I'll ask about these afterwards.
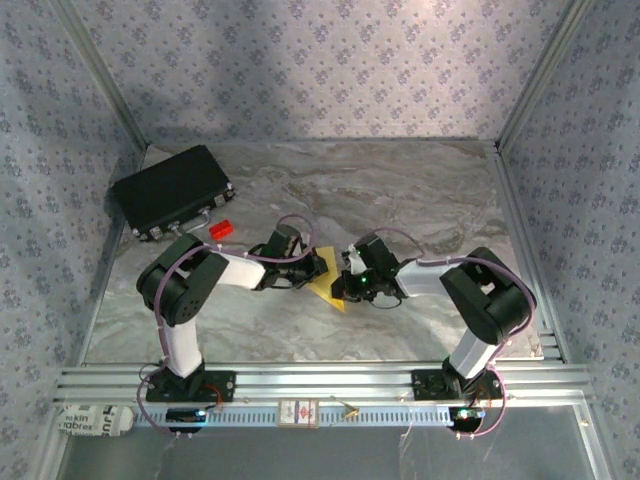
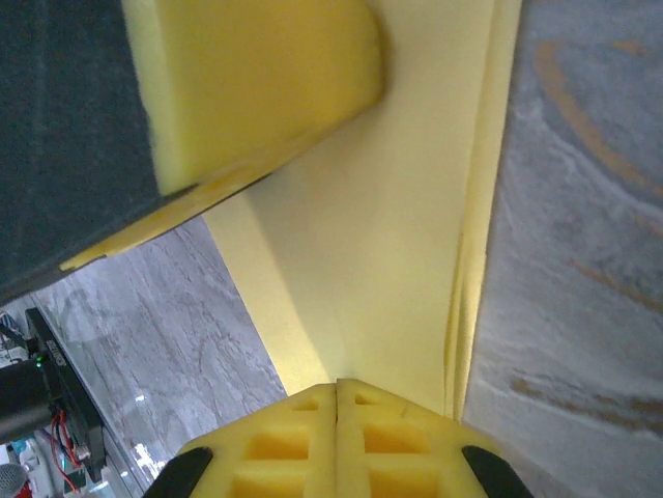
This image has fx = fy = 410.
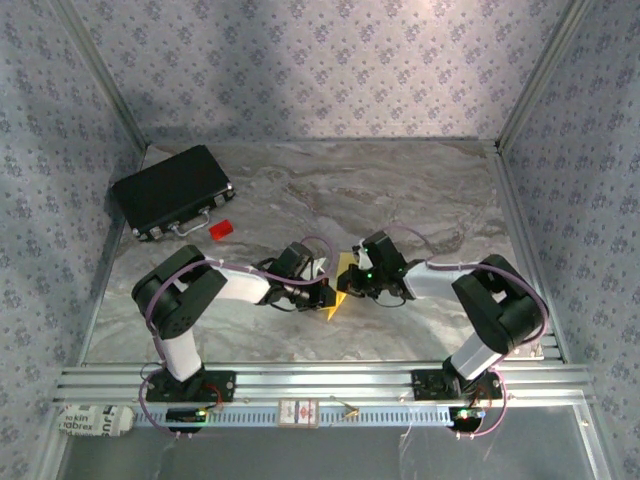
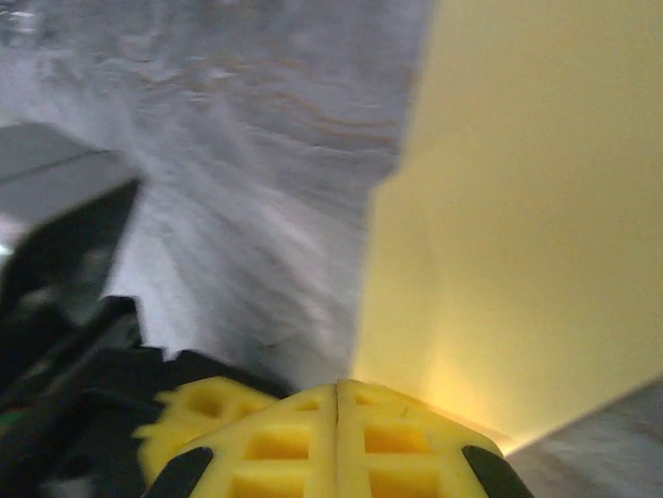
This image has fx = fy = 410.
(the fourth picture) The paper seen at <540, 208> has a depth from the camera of 0.069 m.
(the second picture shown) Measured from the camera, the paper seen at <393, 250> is 0.075 m away.
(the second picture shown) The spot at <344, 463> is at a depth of 0.060 m.
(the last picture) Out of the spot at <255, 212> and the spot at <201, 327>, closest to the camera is the spot at <255, 212>.
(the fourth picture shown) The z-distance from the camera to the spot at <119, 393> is 0.103 m.
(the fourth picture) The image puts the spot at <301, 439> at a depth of 0.071 m.
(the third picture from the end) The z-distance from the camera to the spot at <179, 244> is 0.144 m.
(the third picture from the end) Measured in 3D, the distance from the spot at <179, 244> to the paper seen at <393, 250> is 0.095 m.
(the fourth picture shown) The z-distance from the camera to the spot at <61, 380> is 0.107 m.
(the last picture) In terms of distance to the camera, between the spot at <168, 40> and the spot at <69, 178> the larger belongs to the spot at <168, 40>.
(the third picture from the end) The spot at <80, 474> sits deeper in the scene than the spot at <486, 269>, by 0.290 m.
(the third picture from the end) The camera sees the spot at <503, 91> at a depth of 0.058 m.
